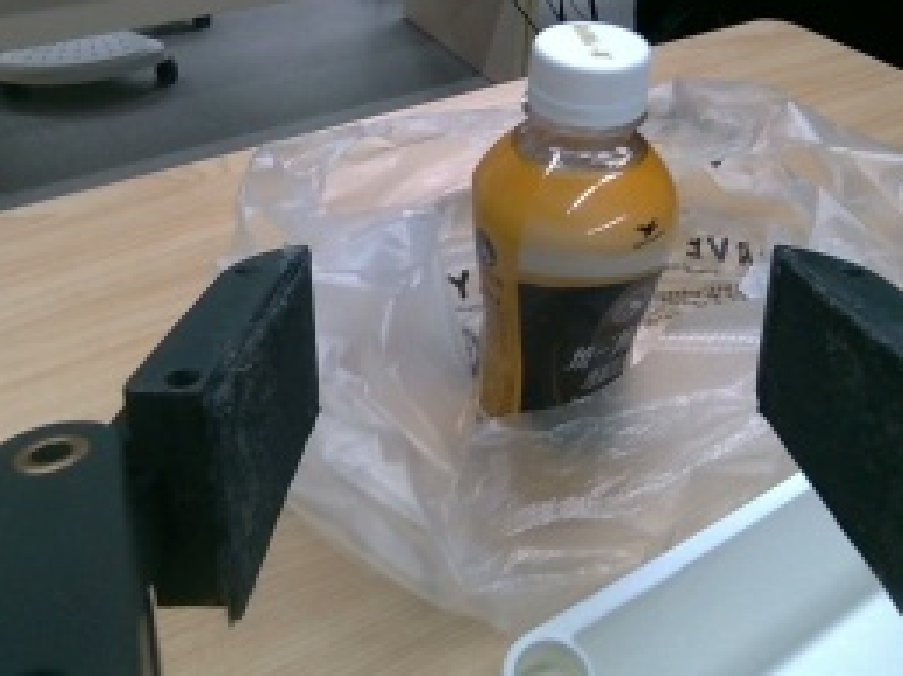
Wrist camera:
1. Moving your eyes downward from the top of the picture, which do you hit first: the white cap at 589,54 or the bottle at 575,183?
the white cap
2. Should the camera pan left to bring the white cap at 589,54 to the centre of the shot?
no
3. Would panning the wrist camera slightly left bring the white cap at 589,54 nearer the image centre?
no
